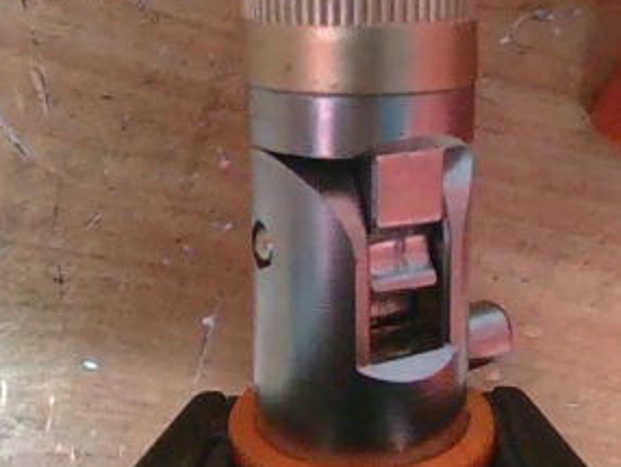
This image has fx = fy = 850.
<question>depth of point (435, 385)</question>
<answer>0.078 m</answer>
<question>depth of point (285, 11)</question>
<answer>0.070 m</answer>
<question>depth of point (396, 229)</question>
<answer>0.073 m</answer>
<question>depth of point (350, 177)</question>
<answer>0.071 m</answer>
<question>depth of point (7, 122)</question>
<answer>0.100 m</answer>
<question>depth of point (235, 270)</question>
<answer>0.115 m</answer>
